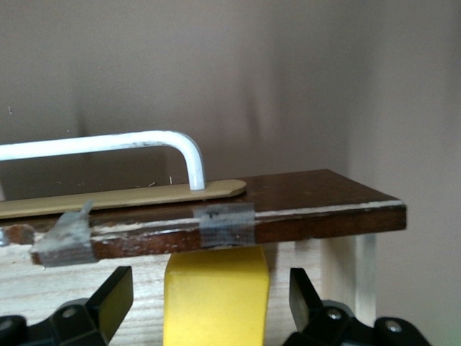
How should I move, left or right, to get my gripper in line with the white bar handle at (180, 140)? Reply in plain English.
With respect to the fingers, the white bar handle at (180, 140) is located on the left.
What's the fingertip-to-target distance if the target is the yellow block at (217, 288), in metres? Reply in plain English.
The distance from the fingertips to the yellow block at (217, 288) is 0.029 metres.
